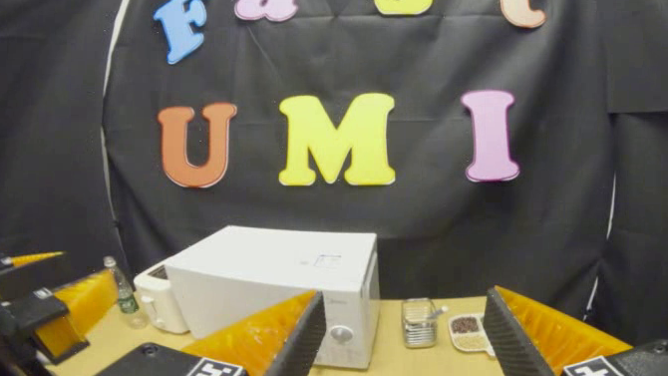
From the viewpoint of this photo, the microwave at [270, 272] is 0.56 metres away.
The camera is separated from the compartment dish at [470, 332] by 0.64 metres.
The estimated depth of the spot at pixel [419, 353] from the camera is 0.60 metres.
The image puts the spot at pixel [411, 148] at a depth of 0.90 metres.
